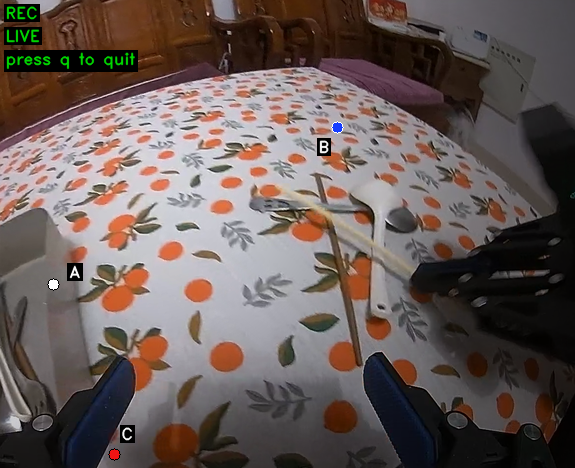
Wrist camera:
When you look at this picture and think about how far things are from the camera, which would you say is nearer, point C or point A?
Point C
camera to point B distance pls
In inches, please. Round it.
17in
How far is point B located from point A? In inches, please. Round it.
16in
